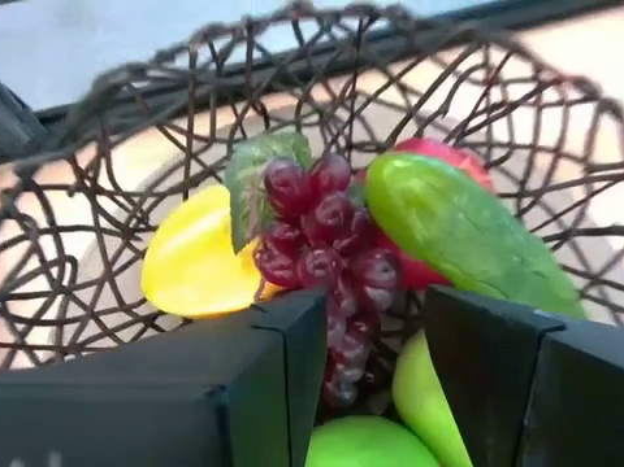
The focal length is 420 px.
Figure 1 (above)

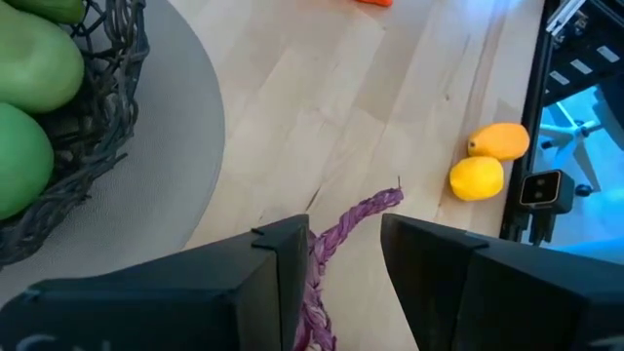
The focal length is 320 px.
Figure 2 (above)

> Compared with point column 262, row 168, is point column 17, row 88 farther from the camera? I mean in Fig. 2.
No
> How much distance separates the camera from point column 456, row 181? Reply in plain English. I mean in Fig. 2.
Judging by eye, point column 456, row 181 is 36.1 cm from the camera.
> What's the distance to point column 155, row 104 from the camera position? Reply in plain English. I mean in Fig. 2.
In camera coordinates, point column 155, row 104 has a depth of 27.9 cm.
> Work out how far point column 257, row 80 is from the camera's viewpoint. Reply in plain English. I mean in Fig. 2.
Judging by eye, point column 257, row 80 is 32.4 cm from the camera.
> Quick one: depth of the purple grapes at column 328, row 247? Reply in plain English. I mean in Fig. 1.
The purple grapes at column 328, row 247 lie at roughly 16.8 cm from the camera.
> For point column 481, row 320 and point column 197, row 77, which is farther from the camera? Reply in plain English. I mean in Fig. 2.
Between point column 481, row 320 and point column 197, row 77, the one lying at greater depth is point column 197, row 77.
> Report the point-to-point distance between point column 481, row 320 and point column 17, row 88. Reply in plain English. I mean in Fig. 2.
Straight-line distance, point column 481, row 320 to point column 17, row 88: 26.1 cm.
